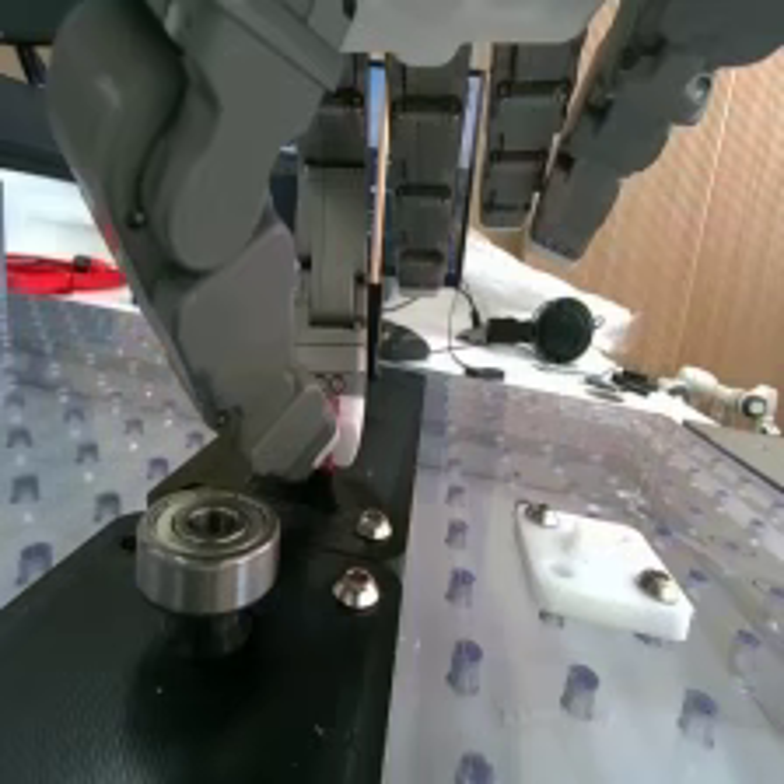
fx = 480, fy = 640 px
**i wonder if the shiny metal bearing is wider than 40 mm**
No.

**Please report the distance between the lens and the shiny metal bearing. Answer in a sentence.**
It's about 75 mm away.

